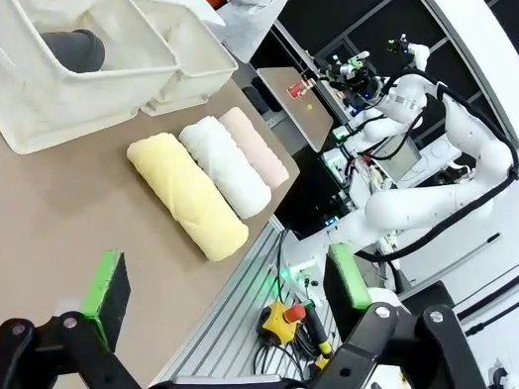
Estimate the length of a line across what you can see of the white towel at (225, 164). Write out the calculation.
Physical span ≈ 20.3 cm
Endpoints: (195, 125), (261, 210)
Span in pixels = √((261 − 195)² + (210 − 125)²) = 108 px
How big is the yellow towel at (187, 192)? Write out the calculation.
Physical span ≈ 21.3 cm
Endpoints: (146, 139), (233, 252)
Span in pixels = √((233 − 146)² + (252 − 139)²) = 143 px
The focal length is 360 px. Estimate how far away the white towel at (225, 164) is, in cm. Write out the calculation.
Distance = focal length × physical span ÷ span in pixels = 360 × 20.3 ÷ 108 = 67.7 cm
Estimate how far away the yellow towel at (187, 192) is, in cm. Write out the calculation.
Distance = focal length × physical span ÷ span in pixels = 360 × 21.3 ÷ 143 = 53.6 cm
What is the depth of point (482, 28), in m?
3.147
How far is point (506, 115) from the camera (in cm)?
330.4
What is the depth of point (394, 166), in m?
2.642
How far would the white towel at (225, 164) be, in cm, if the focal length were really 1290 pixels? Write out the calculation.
Distance = focal length × physical span ÷ span in pixels = 1290 × 20.3 ÷ 108 = 242.5 cm
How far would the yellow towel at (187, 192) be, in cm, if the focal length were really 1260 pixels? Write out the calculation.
Distance = focal length × physical span ÷ span in pixels = 1260 × 21.3 ÷ 143 = 187.7 cm
